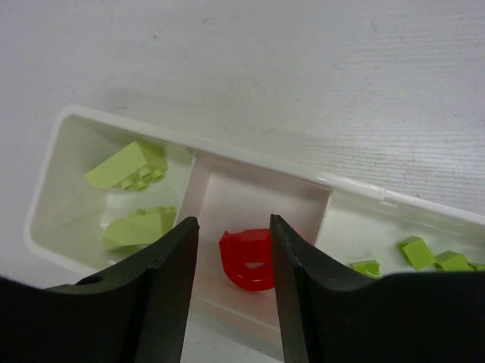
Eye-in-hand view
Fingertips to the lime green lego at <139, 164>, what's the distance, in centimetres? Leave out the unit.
9.0
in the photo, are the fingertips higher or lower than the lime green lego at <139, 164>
lower
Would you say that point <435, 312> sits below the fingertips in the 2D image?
yes
